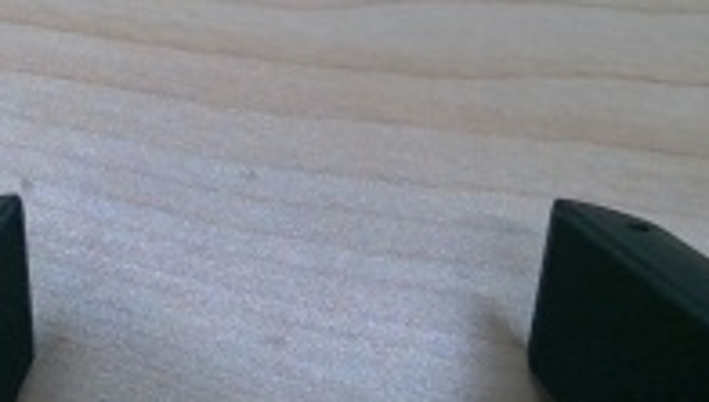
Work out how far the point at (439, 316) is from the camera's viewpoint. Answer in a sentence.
Measured from the camera, the point at (439, 316) is 4.4 in away.

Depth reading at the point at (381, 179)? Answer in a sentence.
From the lens, the point at (381, 179) is about 4.8 in away.

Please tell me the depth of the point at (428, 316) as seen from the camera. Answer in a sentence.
The estimated depth of the point at (428, 316) from the camera is 4.4 in.

